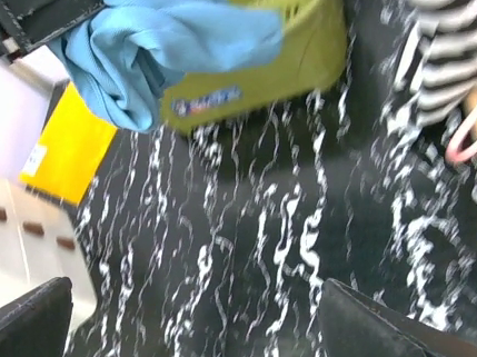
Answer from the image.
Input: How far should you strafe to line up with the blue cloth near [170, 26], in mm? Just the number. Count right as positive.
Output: -18
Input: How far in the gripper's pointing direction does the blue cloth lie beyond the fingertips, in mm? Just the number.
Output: 273
